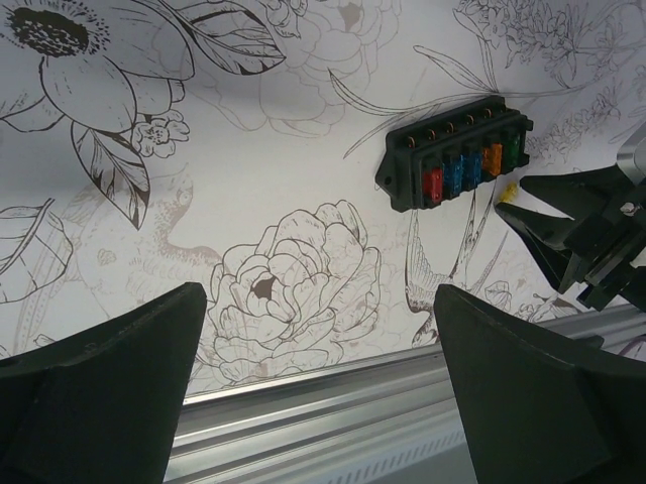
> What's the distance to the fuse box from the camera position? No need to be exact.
224 millimetres.
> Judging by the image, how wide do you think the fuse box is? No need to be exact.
51 millimetres.
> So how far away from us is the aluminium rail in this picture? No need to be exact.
299 millimetres.
